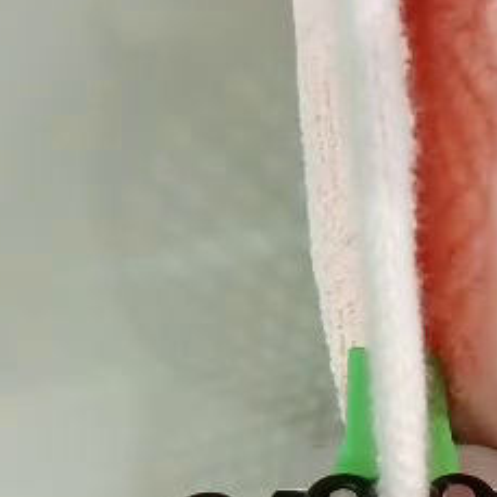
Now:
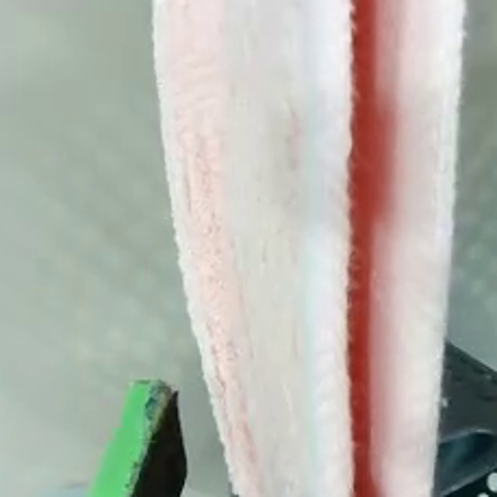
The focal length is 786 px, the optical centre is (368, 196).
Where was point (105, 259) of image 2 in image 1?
[267, 217]
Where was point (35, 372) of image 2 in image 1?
[189, 334]
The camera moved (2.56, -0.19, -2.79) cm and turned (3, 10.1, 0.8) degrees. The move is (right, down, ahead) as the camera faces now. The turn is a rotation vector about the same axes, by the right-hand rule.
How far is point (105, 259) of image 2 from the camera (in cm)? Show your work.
Same point in image 1: (267, 217)
Lens distortion: too large to triangulate
Depth by eye ≈ 49.2 cm
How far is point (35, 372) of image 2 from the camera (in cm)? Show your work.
Same point in image 1: (189, 334)
Lens distortion: too large to triangulate
Depth by eye ≈ 49.2 cm
